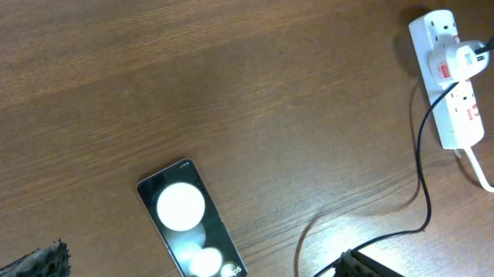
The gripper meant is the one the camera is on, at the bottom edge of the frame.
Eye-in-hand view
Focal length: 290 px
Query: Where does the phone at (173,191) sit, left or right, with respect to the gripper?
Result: Left
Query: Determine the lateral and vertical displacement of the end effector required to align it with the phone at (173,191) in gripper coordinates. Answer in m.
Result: Left by 0.040 m; down by 0.106 m
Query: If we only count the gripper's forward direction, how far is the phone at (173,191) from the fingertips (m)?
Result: About 0.213 m
